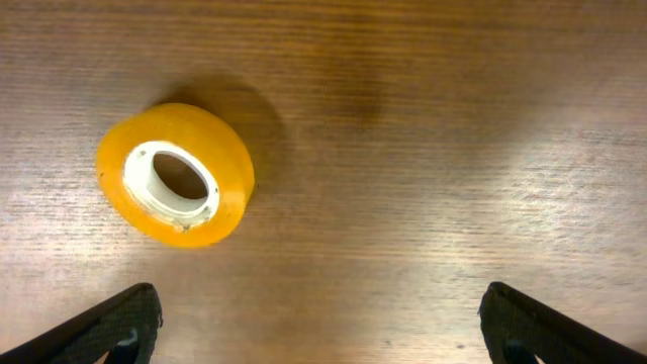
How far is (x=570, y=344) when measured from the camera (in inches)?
2.46

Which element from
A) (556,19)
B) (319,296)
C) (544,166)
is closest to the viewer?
(556,19)

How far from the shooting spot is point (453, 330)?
7.06 inches

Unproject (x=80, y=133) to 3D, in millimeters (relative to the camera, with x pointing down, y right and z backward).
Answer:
(-20, -100, -133)

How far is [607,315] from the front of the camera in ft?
0.575

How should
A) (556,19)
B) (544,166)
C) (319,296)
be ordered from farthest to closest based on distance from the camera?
(319,296)
(544,166)
(556,19)

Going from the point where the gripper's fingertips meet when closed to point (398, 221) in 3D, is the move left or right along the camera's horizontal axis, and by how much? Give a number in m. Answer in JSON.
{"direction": "right", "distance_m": 0.035}

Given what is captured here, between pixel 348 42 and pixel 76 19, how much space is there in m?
0.097

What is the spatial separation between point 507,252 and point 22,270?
0.785 feet

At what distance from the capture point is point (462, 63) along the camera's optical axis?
0.399ft

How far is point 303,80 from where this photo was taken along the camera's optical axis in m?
0.124

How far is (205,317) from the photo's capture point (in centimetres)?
17.5

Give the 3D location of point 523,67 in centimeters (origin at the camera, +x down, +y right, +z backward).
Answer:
(-4.3, 7.5, -12.2)

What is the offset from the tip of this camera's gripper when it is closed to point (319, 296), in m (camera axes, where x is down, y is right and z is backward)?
(0.025, -0.001, -0.074)

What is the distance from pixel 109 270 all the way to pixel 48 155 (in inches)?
2.42

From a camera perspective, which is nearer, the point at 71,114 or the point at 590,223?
the point at 71,114

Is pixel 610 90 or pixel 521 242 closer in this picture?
pixel 610 90

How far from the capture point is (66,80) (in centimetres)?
12.4

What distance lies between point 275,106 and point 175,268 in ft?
0.316

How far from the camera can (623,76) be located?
4.87 inches

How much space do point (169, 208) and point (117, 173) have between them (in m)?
0.022

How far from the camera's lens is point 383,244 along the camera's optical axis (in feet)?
0.510

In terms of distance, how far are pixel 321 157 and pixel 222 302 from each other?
96 mm

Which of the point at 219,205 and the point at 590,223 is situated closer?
the point at 219,205

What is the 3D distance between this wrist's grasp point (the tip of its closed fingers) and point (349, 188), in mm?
58

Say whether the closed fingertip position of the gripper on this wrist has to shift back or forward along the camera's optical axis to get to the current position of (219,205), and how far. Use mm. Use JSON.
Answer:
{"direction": "forward", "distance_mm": 29}

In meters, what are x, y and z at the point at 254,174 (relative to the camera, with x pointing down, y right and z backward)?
(-0.004, -0.030, -0.140)
